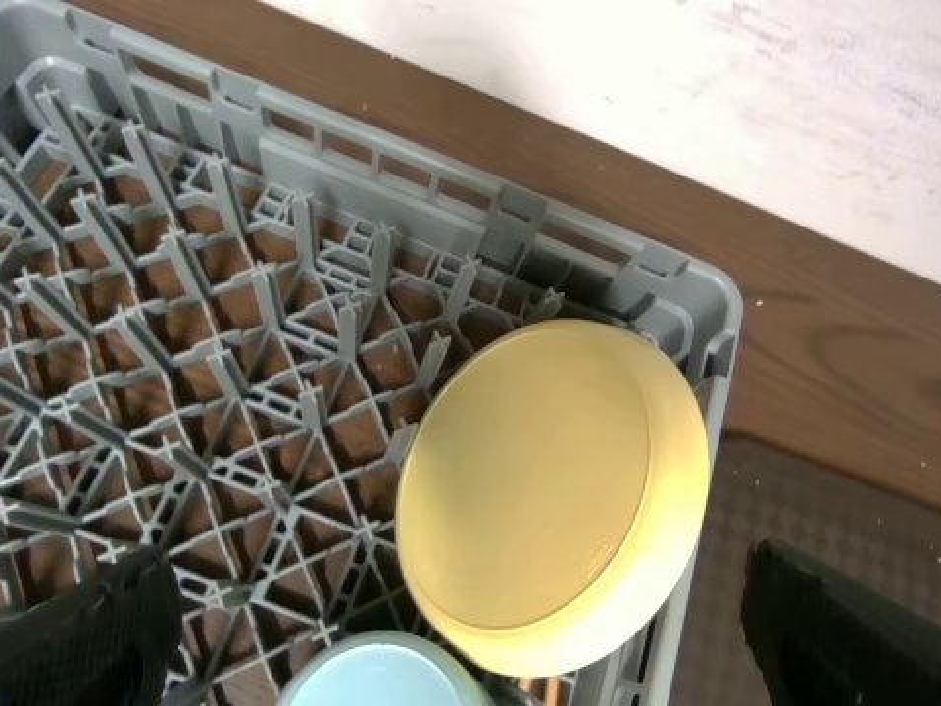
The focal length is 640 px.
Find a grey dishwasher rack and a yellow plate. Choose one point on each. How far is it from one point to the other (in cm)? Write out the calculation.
Grey dishwasher rack: pixel (18, 118), depth ~ 42.6 cm
Yellow plate: pixel (557, 481), depth ~ 29.9 cm
Gap across the image ~ 40.7 cm
Depth gap = 42.6 - 29.9 = 12.7 cm
Distance = sqrt(gap across the image**2 + depth gap**2) = sqrt(40.7**2 + 12.7**2) = 42.6 cm
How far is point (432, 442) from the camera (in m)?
0.371
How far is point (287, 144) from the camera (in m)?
0.422
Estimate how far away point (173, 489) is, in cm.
38.5
